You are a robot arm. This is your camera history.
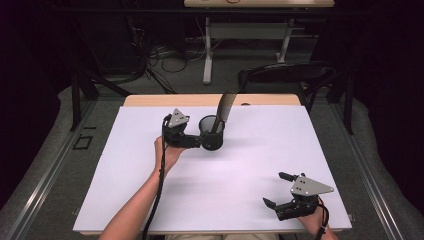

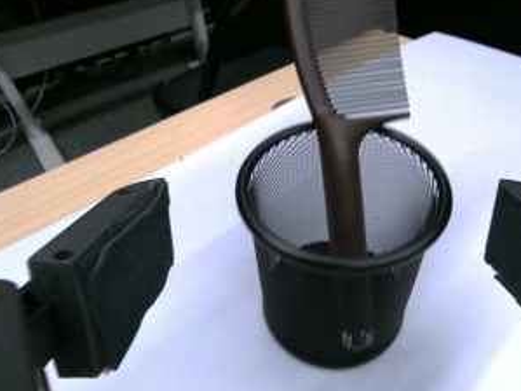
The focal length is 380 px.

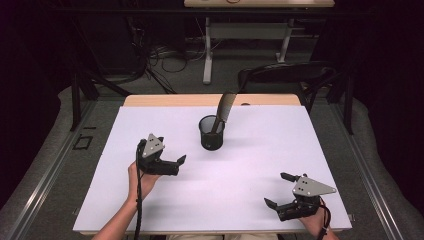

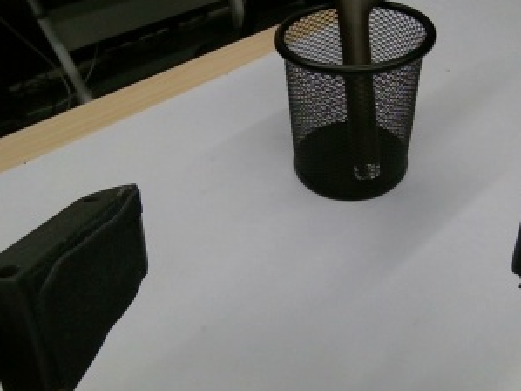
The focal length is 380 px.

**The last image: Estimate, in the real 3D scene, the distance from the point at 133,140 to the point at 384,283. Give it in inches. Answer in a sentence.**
The segment joining the point at 133,140 and the point at 384,283 has a length of 9.4 in.

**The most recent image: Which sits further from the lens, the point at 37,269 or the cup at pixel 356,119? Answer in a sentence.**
Of the cup at pixel 356,119 and the point at 37,269, the more remote from the camera is the cup at pixel 356,119.

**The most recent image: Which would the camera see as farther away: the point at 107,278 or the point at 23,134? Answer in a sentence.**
Comparing the point at 107,278 with the point at 23,134, the object at greater depth is the point at 23,134.

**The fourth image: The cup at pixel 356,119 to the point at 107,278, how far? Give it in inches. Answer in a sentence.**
The point at 107,278 lies at a distance from the cup at pixel 356,119 of about 6.4 in.

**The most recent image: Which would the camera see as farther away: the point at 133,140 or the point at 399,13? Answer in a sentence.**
As for the point at 133,140 and the point at 399,13, the farther away is the point at 133,140.

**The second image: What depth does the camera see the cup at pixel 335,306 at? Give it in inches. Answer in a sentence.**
The cup at pixel 335,306 is at a depth of 6.2 in.

